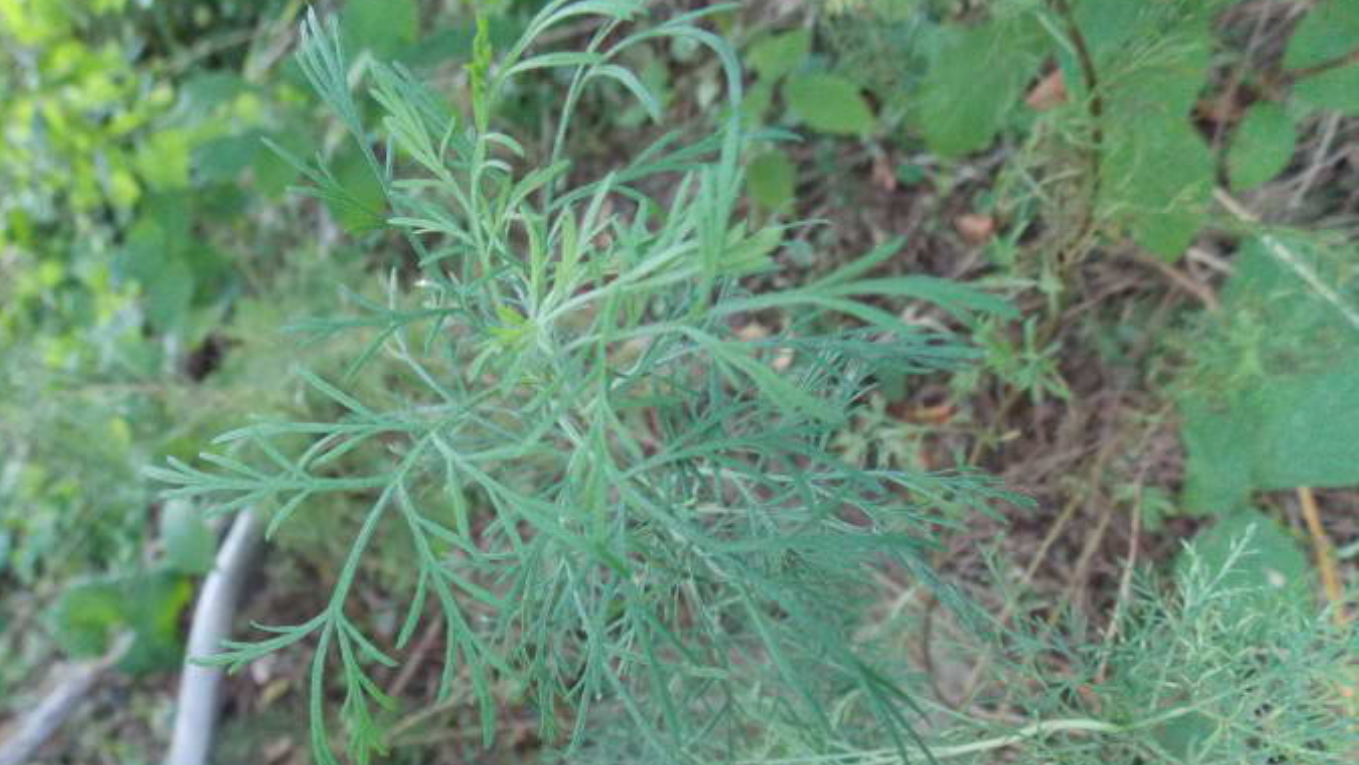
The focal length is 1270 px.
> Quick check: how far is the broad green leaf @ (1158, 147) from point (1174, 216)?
2.2 centimeters.
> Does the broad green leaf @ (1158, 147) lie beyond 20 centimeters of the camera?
Yes.
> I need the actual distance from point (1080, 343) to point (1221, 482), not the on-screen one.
10.7 centimeters.
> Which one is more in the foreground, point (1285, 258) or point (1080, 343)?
Point (1285, 258).
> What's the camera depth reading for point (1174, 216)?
38.5 centimeters.
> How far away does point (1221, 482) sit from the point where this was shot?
38.4 centimeters.
